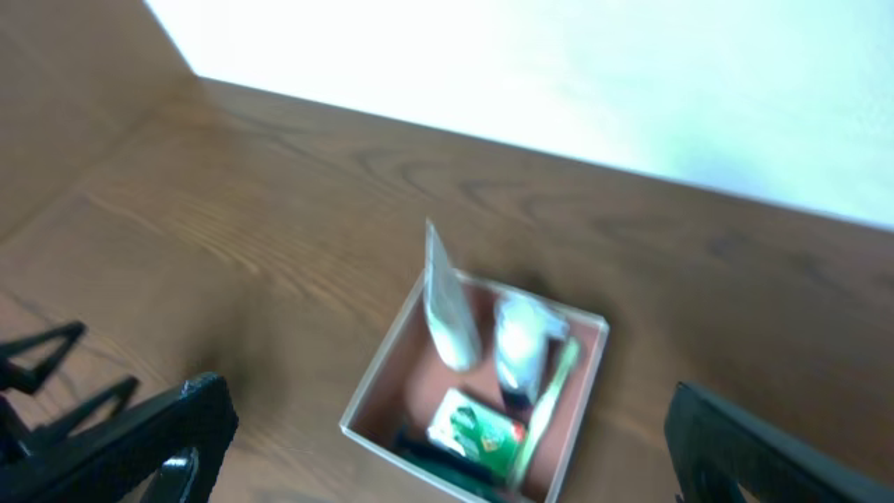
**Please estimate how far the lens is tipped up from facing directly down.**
Roughly 35 deg

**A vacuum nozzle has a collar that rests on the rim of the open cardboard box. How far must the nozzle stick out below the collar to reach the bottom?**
Roughly 90 mm

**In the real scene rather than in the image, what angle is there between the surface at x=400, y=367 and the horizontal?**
Roughly 89 deg

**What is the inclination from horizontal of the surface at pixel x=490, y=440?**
Roughly 2 deg

